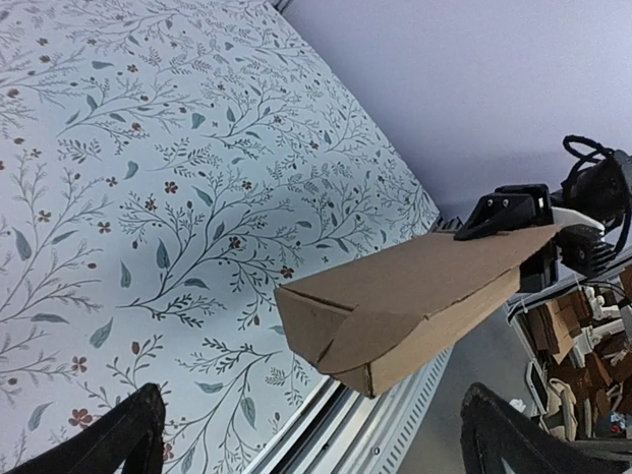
Could you figure out which of the spot at pixel (x=454, y=67) and the spot at pixel (x=296, y=362) is farther away?

The spot at pixel (x=454, y=67)

Could you figure out which of the spot at pixel (x=485, y=464) and the spot at pixel (x=222, y=288) is farther away?

The spot at pixel (x=222, y=288)

Could you figure out which of the spot at pixel (x=395, y=360) and the spot at pixel (x=486, y=119) is farther away?

The spot at pixel (x=486, y=119)

If I'm looking through this camera, how far away is the spot at pixel (x=196, y=386)?

288 millimetres

